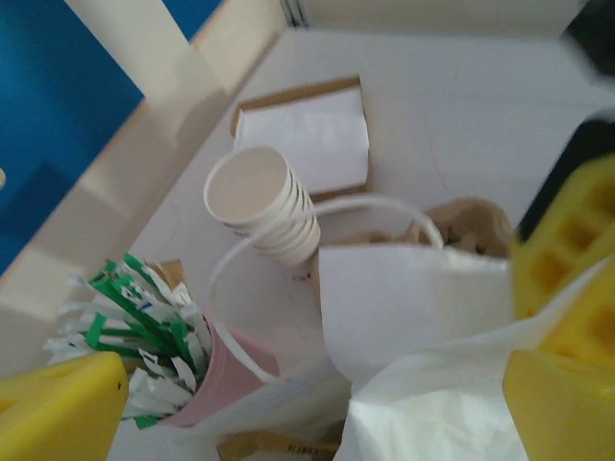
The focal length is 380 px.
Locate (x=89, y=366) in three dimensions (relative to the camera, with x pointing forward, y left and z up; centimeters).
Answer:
(8.2, 4.8, -3.0)

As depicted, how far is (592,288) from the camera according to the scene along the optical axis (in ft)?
0.294

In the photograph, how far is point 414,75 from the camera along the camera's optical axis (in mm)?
622

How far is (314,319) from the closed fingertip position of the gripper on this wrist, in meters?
0.388

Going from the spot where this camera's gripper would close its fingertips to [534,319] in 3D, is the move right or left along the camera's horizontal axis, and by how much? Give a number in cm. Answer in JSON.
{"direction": "right", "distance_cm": 5.8}

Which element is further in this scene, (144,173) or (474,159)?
(144,173)

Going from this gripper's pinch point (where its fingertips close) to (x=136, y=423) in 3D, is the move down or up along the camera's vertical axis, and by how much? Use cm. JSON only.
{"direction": "down", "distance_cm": 10.5}

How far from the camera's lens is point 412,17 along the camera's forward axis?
2.347 feet

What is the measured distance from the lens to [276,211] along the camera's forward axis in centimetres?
34.3

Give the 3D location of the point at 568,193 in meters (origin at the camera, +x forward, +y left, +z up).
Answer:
(0.098, -0.068, 0.010)

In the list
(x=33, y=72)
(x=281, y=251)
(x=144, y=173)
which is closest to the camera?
(x=281, y=251)

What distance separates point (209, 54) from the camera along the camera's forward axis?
679 millimetres

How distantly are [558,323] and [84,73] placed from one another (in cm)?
60.3

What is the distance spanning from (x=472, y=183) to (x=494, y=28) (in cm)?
33.4

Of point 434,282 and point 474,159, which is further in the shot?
point 474,159

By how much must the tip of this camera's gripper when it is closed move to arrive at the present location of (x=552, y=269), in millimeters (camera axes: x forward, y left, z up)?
(10, -66, 24)

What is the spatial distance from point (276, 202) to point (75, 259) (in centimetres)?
41.0

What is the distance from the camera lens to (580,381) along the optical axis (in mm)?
72

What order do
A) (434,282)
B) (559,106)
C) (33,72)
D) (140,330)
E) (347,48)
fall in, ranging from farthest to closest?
1. (347,48)
2. (559,106)
3. (33,72)
4. (140,330)
5. (434,282)

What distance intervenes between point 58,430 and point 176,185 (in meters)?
0.630

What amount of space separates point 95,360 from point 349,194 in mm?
434

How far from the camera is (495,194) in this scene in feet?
1.579

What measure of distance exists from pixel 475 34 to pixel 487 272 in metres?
0.656

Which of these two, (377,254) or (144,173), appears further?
(144,173)

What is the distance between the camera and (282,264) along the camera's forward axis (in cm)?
43.2

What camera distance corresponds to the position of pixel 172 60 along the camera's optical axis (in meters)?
0.618

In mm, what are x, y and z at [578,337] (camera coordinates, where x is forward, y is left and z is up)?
(92, -67, -27)
